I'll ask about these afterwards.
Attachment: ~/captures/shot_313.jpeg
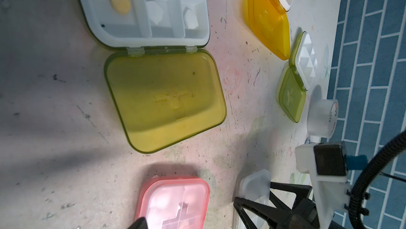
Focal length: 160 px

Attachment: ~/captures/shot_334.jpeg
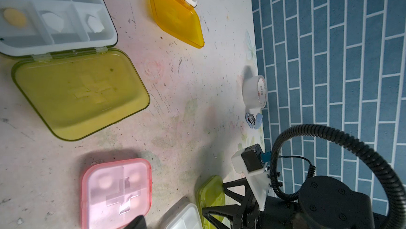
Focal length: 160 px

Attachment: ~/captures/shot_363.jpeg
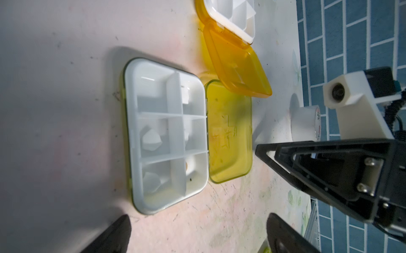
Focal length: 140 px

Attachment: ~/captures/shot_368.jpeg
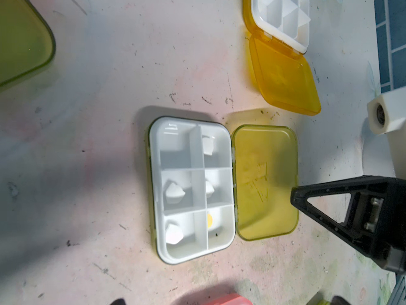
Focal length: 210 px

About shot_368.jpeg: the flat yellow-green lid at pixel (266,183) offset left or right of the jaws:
0.041 m right
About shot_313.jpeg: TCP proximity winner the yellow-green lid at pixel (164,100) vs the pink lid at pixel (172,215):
the pink lid
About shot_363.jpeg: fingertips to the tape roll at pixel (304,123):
0.345 m
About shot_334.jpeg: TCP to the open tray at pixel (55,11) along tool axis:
0.101 m
